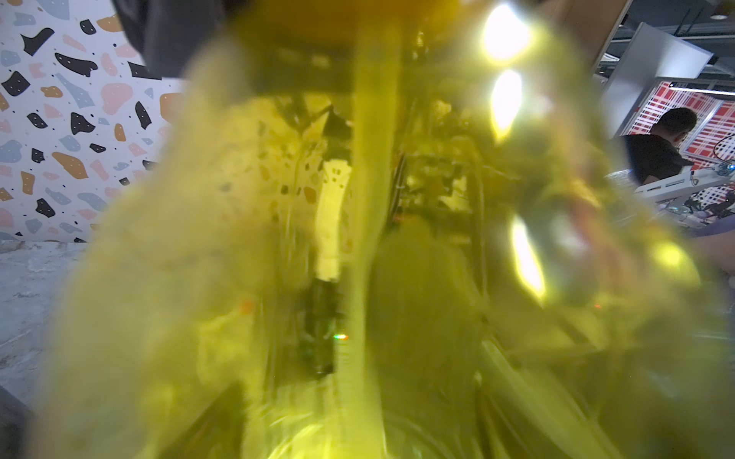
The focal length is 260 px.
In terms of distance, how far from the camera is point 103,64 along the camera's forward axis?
514 millimetres

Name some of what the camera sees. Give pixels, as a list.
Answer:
- dip tube (369,199)

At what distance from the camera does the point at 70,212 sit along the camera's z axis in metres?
0.62

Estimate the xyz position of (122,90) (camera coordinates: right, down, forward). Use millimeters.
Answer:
(-507, -296, 540)

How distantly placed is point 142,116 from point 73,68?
0.12 m

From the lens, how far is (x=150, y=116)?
574 millimetres

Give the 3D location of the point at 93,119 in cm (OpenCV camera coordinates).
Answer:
(-57.9, -24.2, 55.0)

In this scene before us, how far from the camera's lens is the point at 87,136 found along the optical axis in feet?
1.84

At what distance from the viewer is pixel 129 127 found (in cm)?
57.4

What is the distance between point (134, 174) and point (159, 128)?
13.1 cm

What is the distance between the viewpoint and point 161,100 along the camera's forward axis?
1.852ft

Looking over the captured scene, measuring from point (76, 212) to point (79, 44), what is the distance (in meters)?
0.35

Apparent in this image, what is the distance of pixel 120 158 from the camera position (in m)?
0.60

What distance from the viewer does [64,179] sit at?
0.59m
